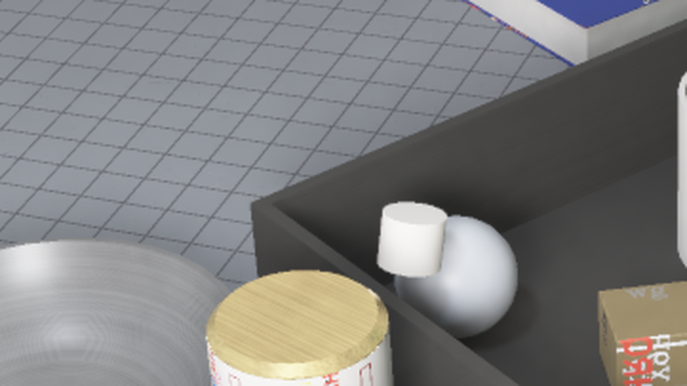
Question: Work out how far the cap near (412, 240) is from the camera's viewpoint. Answer in inches. Roughly is fine.
Answer: Maybe 44 inches.

Question: Estimate how far from the lens point (535, 50) is. Answer in inches. Roughly is fine.
Answer: Depth: 55 inches.

Question: depth of the ball near (465, 280)
Answer in inches. Roughly is fine.
Answer: 45 inches or so.

Question: Which is closest to the camera between the bowl near (35, 367) and point (261, 322)?
Answer: Point (261, 322) is nearer.

Question: Which is nearest the camera out of point (585, 73) and point (189, 50)?
Answer: point (585, 73)

